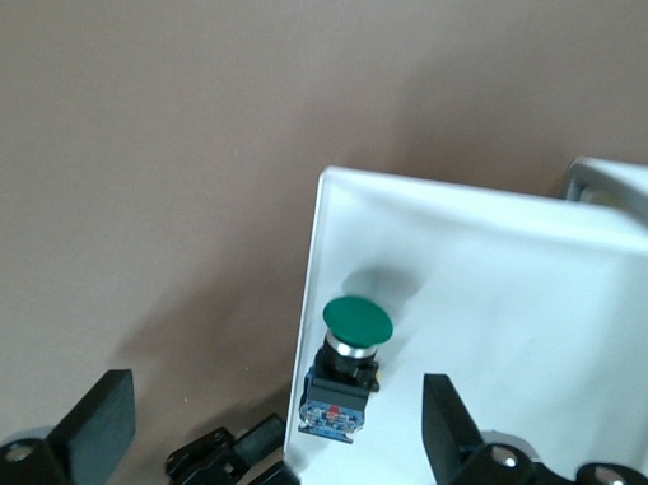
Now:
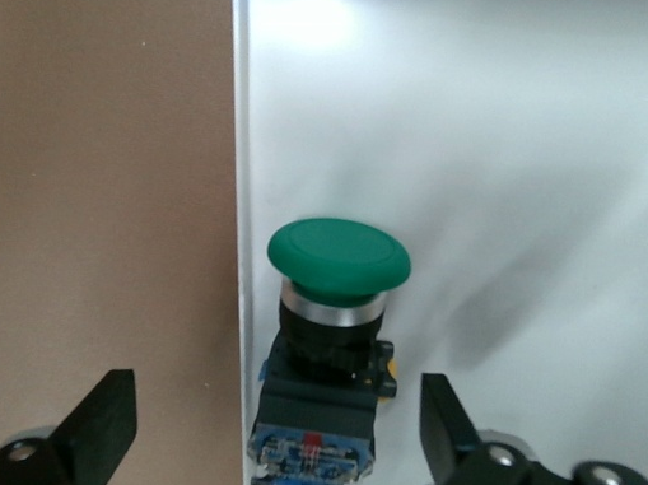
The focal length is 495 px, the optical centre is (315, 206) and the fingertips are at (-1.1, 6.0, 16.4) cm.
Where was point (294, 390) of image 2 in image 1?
[327, 385]
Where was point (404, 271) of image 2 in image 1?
[389, 334]
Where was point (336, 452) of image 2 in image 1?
[345, 417]
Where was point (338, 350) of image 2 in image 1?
[351, 367]
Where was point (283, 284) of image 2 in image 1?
[327, 331]
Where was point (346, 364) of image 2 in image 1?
[356, 375]
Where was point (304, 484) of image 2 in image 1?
[326, 432]
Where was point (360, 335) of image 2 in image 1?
[364, 362]
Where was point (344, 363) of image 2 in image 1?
[355, 374]
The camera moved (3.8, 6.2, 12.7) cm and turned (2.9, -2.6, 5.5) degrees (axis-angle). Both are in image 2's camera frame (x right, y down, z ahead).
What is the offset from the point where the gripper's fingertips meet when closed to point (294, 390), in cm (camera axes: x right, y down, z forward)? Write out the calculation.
In image 1: (327, 385)
Lens distortion: small
Corrected for the turn = (327, 385) rotated by (-2.9, 2.6, -5.5) degrees = (369, 411)
Shift in x = 369 − 294 = 75 px
Pixels from centre = 369 − 315 = 54 px
Depth = (focal length × move right − pixels from centre × move ahead) / shift = (495 × 3.8 − 54 × 12.7) / 75 = (1881 − 685.8) / 75 = 1195.2 / 75 = 15.9 cm
Right of the camera = (x − centre x) × depth / focal length = (294 − 315) × 15.9 / 495 = -0.7 cm
Down from the camera = (y − centre y) × depth / focal length = (390 − 206) × 15.9 / 495 = 5.9 cm
From the fingertips = (right, down, depth) − fingertips = (-0.7, 5.9, 15.9) − (-1.1, 6.0, 16.4) = (0.4, -0.1, -0.5) cm
Would the fingertips close on that exact spot? yes
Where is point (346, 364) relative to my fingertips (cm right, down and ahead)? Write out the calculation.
In image 1: (356, 375)
Lens distortion: small
Corrected for the turn = (356, 375) rotated by (-2.9, 2.6, -5.5) degrees = (397, 399)
Shift in x = 397 − 346 = 51 px
Pixels from centre = 397 − 315 = 82 px
Depth = (focal length × move right − pixels from centre × move ahead) / shift = (495 × 3.8 − 82 × 12.7) / 51 = (1881 − 1041.4) / 51 = 839.6 / 51 = 16.5 cm
Right of the camera = (x − centre x) × depth / focal length = (346 − 315) × 16.5 / 495 = 1.0 cm
Down from the camera = (y − centre y) × depth / focal length = (364 − 206) × 16.5 / 495 = 5.3 cm
From the fingertips = (right, down, depth) − fingertips = (1.0, 5.3, 16.5) − (-1.1, 6.0, 16.4) = (2.1, -0.7, 0.1) cm
Would the fingertips close on that exact spot? maybe
